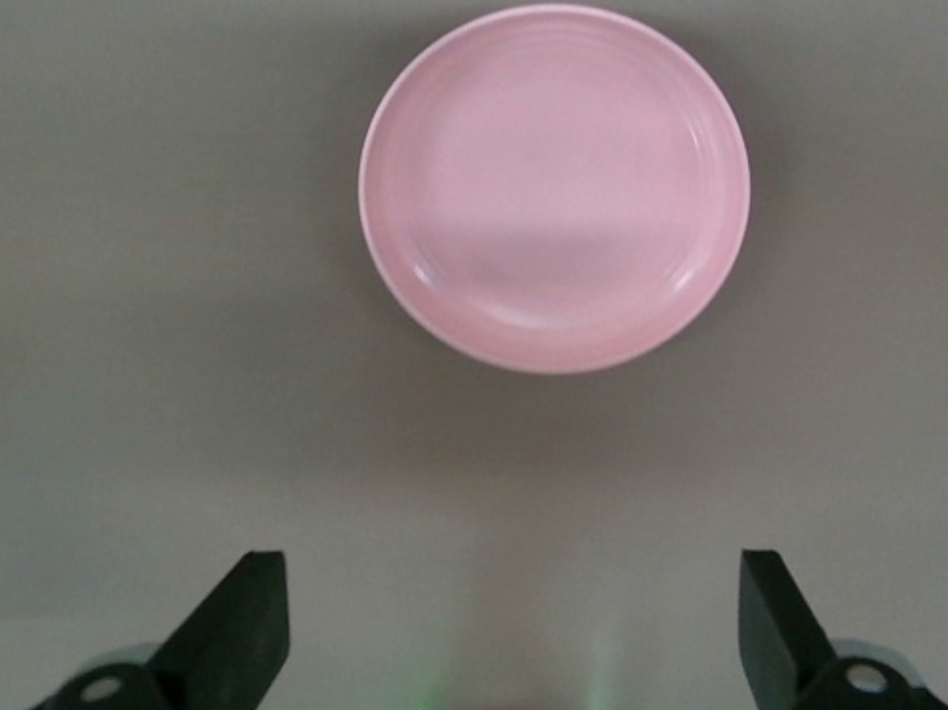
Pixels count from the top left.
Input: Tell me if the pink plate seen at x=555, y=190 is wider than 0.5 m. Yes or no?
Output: No.
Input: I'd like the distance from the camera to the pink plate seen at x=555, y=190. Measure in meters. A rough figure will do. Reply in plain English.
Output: The pink plate seen at x=555, y=190 appears at a camera distance of 0.41 m.
